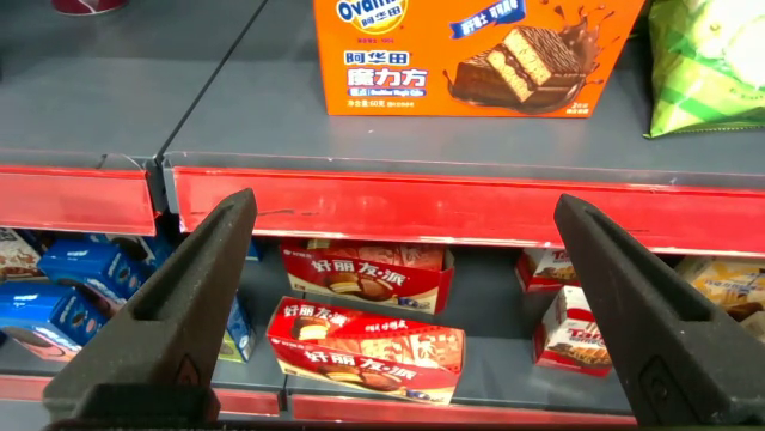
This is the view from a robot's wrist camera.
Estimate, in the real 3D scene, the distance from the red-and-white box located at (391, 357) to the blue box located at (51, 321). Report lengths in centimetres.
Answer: About 42.4 cm.
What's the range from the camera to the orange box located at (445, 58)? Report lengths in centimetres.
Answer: About 23.6 cm.
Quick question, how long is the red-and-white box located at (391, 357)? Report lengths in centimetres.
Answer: About 24.4 cm.
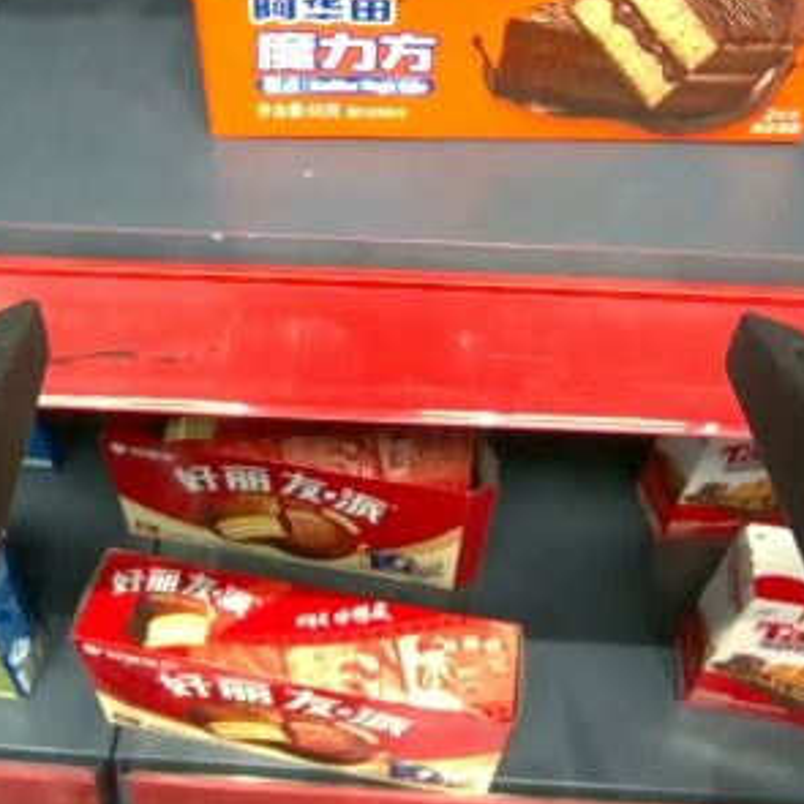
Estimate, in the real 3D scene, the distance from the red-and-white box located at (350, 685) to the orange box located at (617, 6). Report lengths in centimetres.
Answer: About 36.4 cm.
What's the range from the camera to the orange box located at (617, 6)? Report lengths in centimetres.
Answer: About 23.7 cm.
